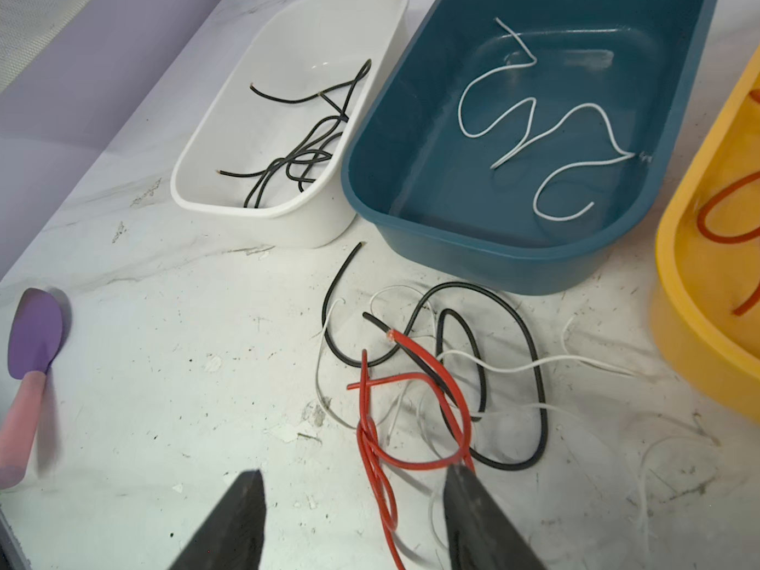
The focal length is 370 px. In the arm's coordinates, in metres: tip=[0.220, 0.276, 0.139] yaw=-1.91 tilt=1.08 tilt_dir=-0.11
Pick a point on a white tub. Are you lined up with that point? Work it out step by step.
White tub: pixel (310, 49)
Spot straight below the gripper: (439, 505)
Offset right in the image ≈ -0.075 m
Offset up in the image ≈ 0.399 m
Image right, in the arm's axes = (cos(yaw), sin(yaw)) = (cos(-1.91), sin(-1.91)) = (-0.333, -0.943)
Image up, in the arm's axes = (-sin(yaw), cos(yaw)) = (0.943, -0.333)
Move = offset right × image right + offset up × image up = -0.075 × (-0.333, -0.943) + 0.399 × (0.943, -0.333) = (0.401, -0.062) m
Target = tip + move = (0.220, 0.276) + (0.401, -0.062) = (0.621, 0.214) m
Distance to move = √(0.401² + (-0.062)²) = 0.406 m
Lined up (within 0.02 m)? 0.406 ≥ 0.02, so no
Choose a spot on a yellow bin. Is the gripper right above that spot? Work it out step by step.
Yellow bin: pixel (752, 360)
Spot straight below the gripper: (439, 505)
Offset right in the image ≈ 0.120 m
Offset up in the image ≈ 0.034 m
Image right, in the arm's axes = (cos(yaw), sin(yaw)) = (cos(-1.91), sin(-1.91)) = (-0.333, -0.943)
Image up, in the arm's axes = (-sin(yaw), cos(yaw)) = (0.943, -0.333)
Move = offset right × image right + offset up × image up = 0.120 × (-0.333, -0.943) + 0.034 × (0.943, -0.333) = (-0.008, -0.124) m
Target = tip + move = (0.220, 0.276) + (-0.008, -0.124) = (0.212, 0.152) m
Distance to move = √((-0.008)² + (-0.124)²) = 0.124 m
Lined up (within 0.02 m)? 0.124 ≥ 0.02, so no
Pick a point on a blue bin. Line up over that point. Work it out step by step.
Blue bin: pixel (610, 19)
Spot straight below the gripper: (439, 505)
Offset right in the image ≈ 0.171 m
Offset up in the image ≈ 0.286 m
Image right, in the arm's axes = (cos(yaw), sin(yaw)) = (cos(-1.91), sin(-1.91)) = (-0.333, -0.943)
Image up, in the arm's axes = (-sin(yaw), cos(yaw)) = (0.943, -0.333)
Move = offset right × image right + offset up × image up = 0.171 × (-0.333, -0.943) + 0.286 × (0.943, -0.333) = (0.213, -0.256) m
Target = tip + move = (0.220, 0.276) + (0.213, -0.256) = (0.433, 0.020) m
Distance to move = √(0.213² + (-0.256)²) = 0.333 m
Lined up before moving (within 0.02 m)? 0.333 ≥ 0.02, so no
